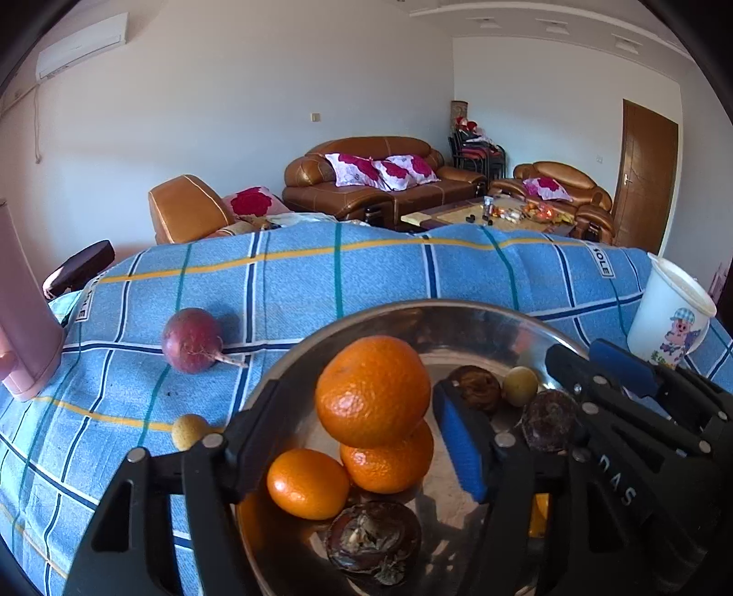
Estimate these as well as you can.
please estimate depth for the steel bowl @ 412,317
A rough figure will do. -> 20 cm
If I'm looking through this camera, how far away is the blue checked cloth @ 298,284? A rough figure will do. -> 23 cm
What depth does the camera see the big orange @ 374,390 at? A rough figure will do. -> 9 cm
